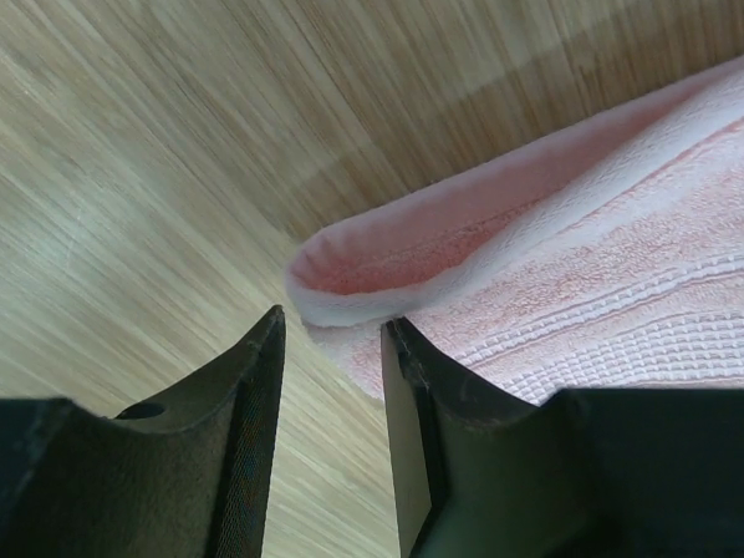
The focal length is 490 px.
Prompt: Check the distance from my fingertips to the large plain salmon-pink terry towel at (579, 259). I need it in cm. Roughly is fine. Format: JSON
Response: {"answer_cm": 7}

